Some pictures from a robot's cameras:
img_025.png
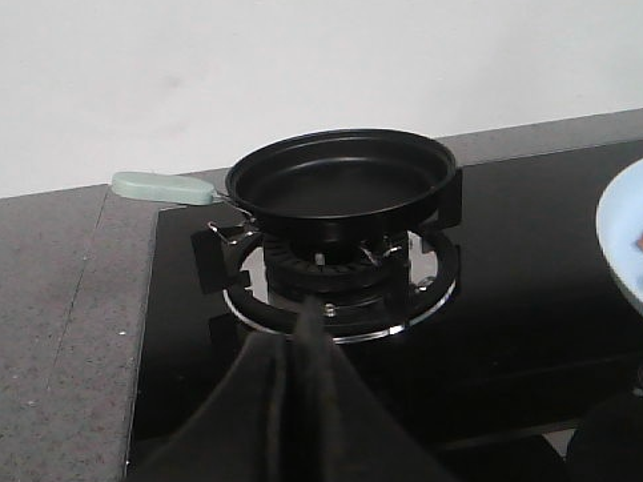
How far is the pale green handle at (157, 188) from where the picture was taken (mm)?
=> About 406 mm.
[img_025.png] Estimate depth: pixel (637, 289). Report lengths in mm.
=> About 347 mm.
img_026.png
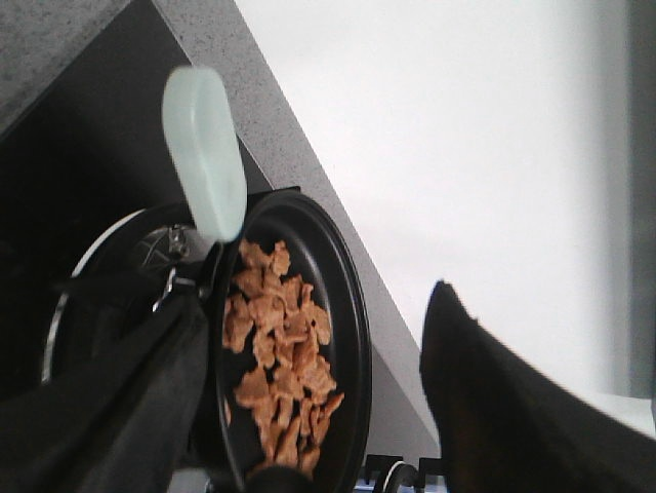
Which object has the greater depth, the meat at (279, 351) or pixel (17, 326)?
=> The meat at (279, 351).
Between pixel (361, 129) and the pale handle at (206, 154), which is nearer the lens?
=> The pale handle at (206, 154).
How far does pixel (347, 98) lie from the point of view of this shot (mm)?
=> About 461 mm.
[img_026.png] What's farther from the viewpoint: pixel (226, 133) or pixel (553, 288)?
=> Pixel (553, 288).
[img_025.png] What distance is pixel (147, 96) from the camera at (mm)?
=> About 685 mm.
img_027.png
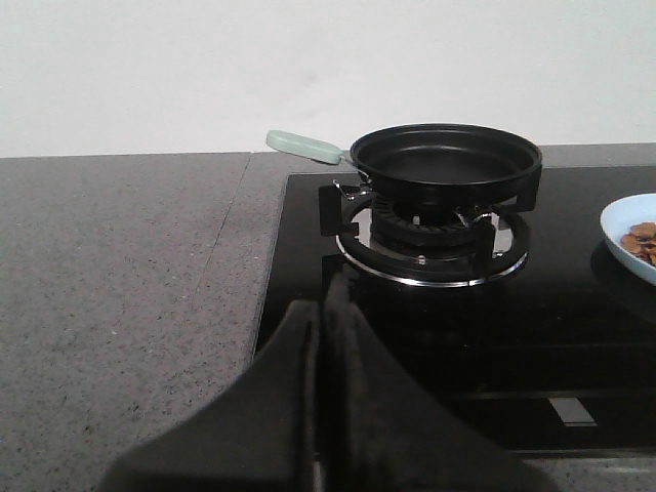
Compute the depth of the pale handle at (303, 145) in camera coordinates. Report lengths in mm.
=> About 400 mm.
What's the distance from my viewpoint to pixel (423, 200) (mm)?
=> About 385 mm.
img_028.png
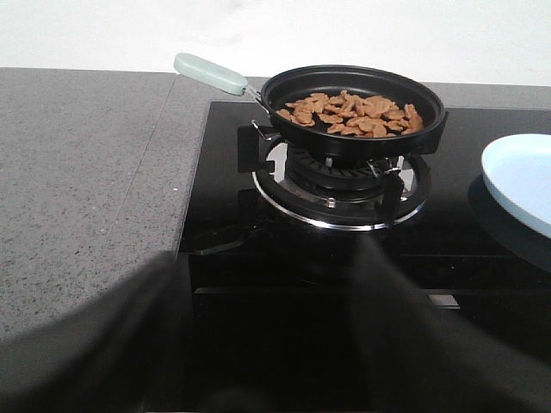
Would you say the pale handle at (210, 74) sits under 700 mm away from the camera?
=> Yes.
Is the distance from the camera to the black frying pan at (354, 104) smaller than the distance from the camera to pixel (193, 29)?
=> Yes.
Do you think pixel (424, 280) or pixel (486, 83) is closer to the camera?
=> Pixel (424, 280).
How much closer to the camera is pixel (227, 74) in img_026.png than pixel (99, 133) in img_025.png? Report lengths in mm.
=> 309 mm.
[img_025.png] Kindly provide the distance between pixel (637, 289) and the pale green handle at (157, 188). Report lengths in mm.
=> About 279 mm.
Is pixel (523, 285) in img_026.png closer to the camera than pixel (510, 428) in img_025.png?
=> No.
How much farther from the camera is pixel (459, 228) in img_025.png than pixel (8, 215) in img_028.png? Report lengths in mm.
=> 188 mm.
